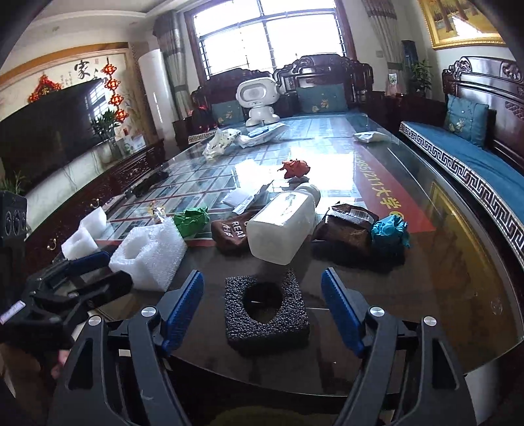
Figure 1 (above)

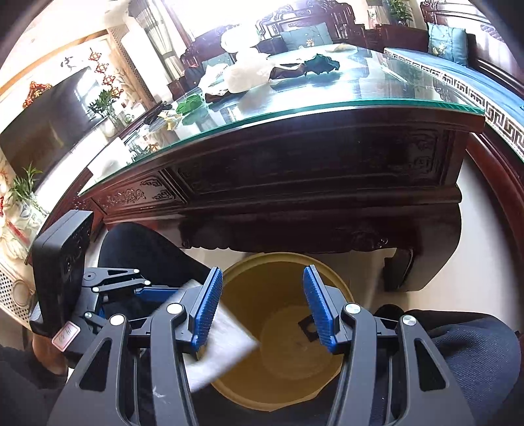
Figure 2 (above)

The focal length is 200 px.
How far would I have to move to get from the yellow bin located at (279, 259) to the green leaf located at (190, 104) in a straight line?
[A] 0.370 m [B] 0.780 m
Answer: [A] 0.370 m
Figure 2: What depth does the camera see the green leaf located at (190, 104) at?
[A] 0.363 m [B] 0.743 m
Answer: [A] 0.363 m
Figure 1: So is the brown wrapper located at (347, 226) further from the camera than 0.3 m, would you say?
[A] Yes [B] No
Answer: [B] No
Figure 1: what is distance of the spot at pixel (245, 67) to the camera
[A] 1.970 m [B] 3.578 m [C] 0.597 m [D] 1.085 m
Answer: [A] 1.970 m
